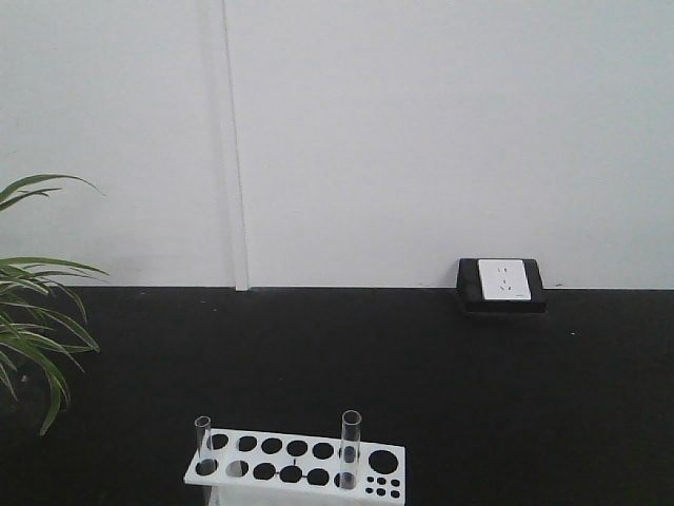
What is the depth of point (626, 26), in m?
0.835
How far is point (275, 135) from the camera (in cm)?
92.6
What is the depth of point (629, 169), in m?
0.944
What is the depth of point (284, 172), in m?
0.957
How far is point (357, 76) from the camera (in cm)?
88.1
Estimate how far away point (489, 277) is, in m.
0.978
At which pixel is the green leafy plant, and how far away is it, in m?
(34, 324), 0.681 m
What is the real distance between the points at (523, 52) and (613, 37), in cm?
14.2
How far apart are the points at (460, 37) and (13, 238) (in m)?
0.923
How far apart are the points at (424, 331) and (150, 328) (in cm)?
49.9
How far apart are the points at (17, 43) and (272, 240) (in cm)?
54.3
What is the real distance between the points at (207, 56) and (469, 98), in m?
0.452
